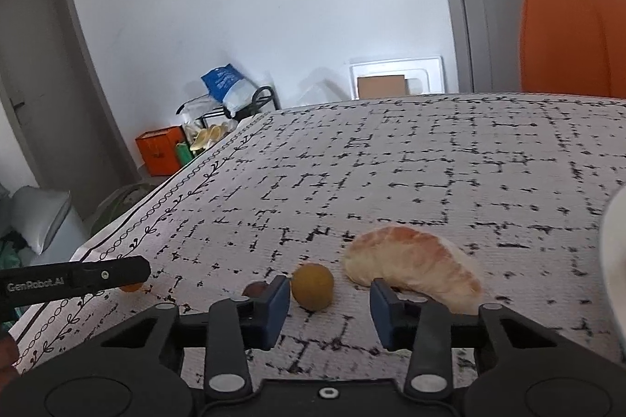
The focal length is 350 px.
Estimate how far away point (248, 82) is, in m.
1.85
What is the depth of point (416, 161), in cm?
29.3
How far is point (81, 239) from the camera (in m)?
1.24
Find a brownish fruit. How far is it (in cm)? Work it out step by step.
Pixel: (312, 283)
Edge pixels: (312, 263), (312, 311)
Apparent size = 311 − 263 = 48 px
Real size ≈ 2.7 cm
Distance = focal length × real size / apparent size = 350 × 2.7 / 48 = 19.7 cm
